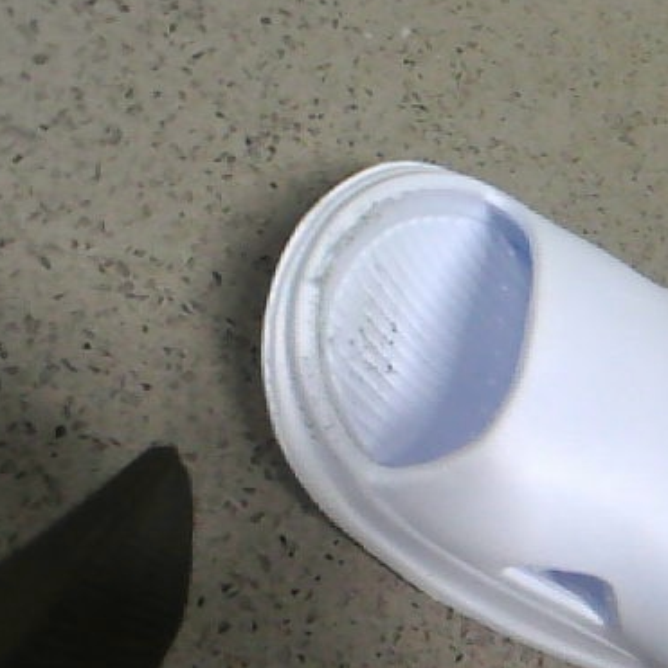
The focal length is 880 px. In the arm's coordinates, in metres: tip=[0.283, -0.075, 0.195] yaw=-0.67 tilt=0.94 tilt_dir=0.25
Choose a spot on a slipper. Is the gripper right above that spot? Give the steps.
Slipper: at (506, 409)
Going straight down, the gripper lands at: (174, 531)
Gap right in the picture: about 0.047 m
Gap up in the picture: about 0.024 m
Picture right, in the arm's axes = (cos(yaw), sin(yaw)) = (cos(-0.67), sin(-0.67)) = (0.784, -0.621)
Picture up, in the arm's axes = (-sin(yaw), cos(yaw)) = (0.621, 0.784)
Move = gap right * picture right + gap up * picture up = 0.047 * (0.784, -0.621) + 0.024 * (0.621, 0.784) = (0.052, -0.010) m
New position = tip + move = (0.283, -0.075) + (0.052, -0.010) = (0.335, -0.085) m
Distance to move = sqrt(0.052^2 + (-0.010)^2) = 0.053 m
Lined up (within 0.02 m)? 0.053 >= 0.02, so no
